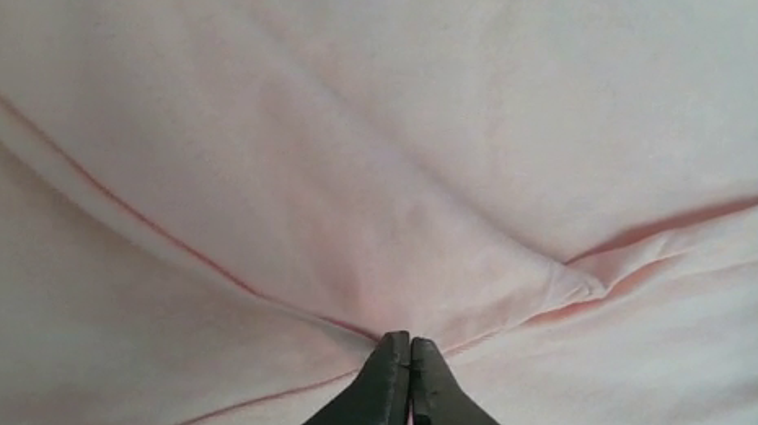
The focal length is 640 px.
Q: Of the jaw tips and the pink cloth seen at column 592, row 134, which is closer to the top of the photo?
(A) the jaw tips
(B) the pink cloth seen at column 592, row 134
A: B
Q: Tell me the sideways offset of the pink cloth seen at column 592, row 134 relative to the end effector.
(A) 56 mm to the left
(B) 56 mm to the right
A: B
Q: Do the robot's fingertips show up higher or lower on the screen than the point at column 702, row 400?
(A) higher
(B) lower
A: A
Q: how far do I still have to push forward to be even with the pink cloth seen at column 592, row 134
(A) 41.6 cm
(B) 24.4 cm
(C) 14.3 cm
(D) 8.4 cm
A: D
